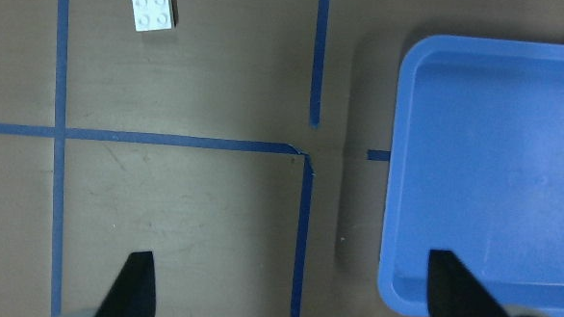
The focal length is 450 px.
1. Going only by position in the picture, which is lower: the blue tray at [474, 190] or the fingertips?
The fingertips are lower in the picture.
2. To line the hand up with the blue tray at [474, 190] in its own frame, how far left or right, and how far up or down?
Aligning the claw with the blue tray at [474, 190] in the end effector's frame takes 20.1 centimeters right and 6.9 centimeters down.
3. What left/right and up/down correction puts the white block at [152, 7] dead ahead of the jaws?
11.0 centimeters left and 10.9 centimeters up, then it's aligned.
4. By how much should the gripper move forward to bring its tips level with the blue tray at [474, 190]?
27.9 centimeters in the pointing direction.
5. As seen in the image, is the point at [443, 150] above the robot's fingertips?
Yes.
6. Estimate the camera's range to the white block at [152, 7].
40.3 centimeters from the camera.
